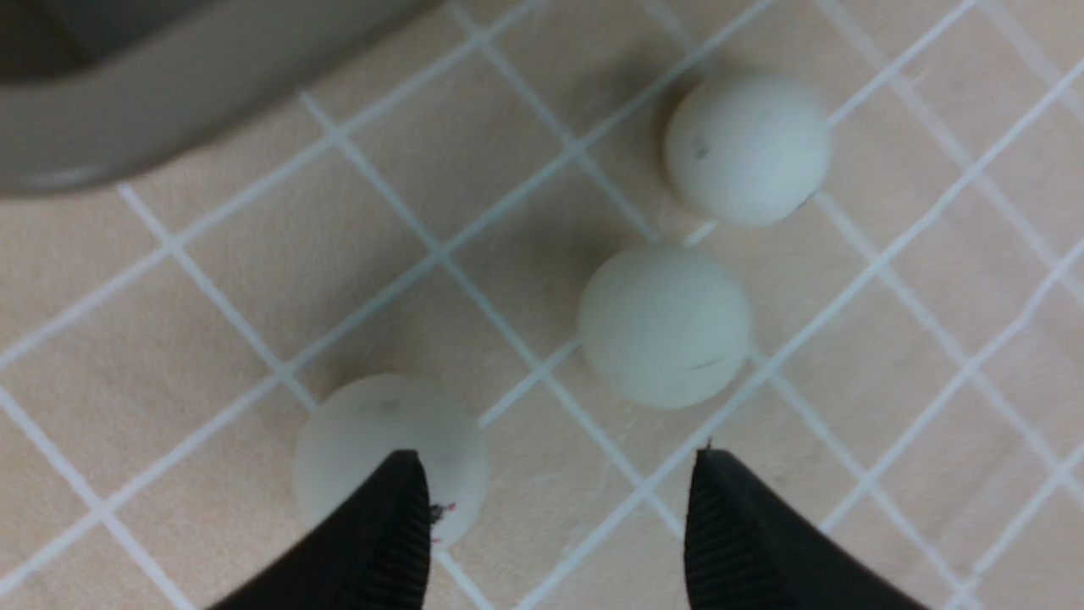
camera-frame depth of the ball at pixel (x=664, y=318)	16.0 centimetres
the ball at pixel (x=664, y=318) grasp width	3.8 centimetres
